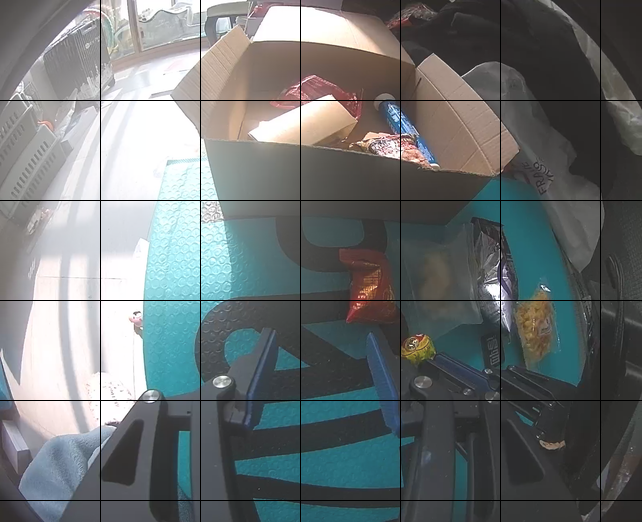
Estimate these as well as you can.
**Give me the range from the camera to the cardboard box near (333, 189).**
17.7 centimetres.

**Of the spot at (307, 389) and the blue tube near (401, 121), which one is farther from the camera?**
The blue tube near (401, 121).

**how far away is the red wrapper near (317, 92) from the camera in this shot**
24.0 centimetres.

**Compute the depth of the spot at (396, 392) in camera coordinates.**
7.1 centimetres.

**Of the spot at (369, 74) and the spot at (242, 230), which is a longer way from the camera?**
The spot at (369, 74).

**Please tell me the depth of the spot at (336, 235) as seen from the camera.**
21.6 centimetres.

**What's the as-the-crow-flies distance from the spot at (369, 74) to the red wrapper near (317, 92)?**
10.4 centimetres.

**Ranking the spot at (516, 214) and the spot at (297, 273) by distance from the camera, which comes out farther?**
The spot at (516, 214).

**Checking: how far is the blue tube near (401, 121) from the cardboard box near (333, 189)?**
17.6 centimetres.

